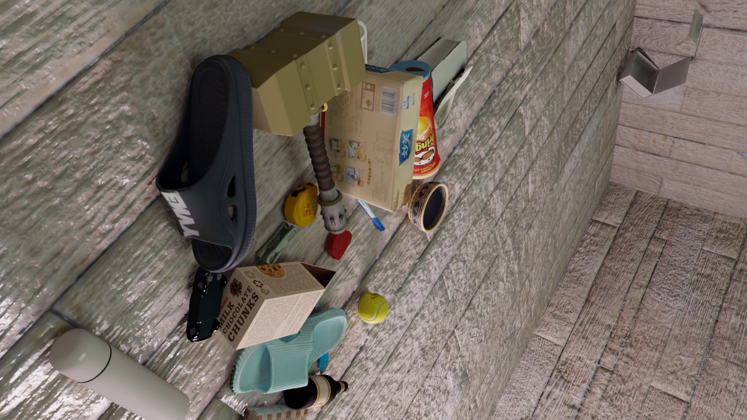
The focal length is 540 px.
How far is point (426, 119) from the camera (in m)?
0.966
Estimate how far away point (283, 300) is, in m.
0.808
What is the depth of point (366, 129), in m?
0.804
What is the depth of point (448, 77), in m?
1.042
